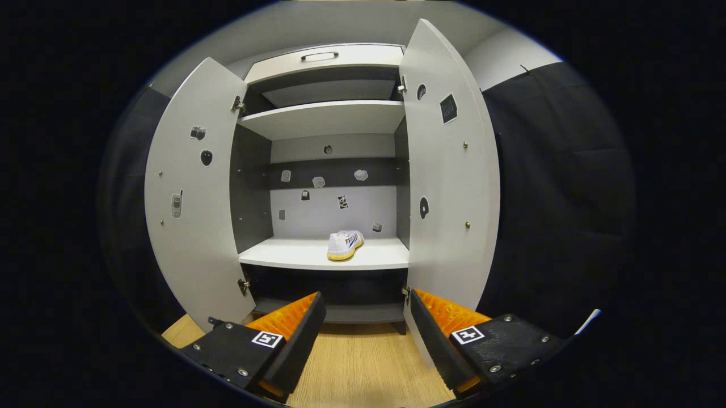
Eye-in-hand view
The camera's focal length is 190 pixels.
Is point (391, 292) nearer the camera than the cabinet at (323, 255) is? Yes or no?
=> No.
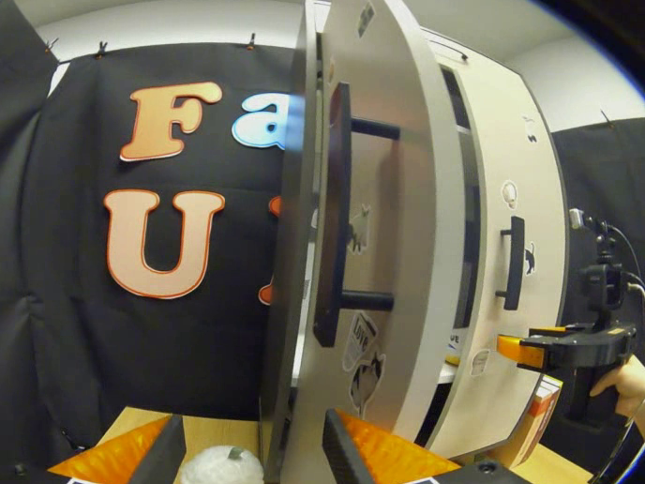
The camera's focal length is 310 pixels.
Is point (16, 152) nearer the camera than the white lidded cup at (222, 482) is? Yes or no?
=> No.
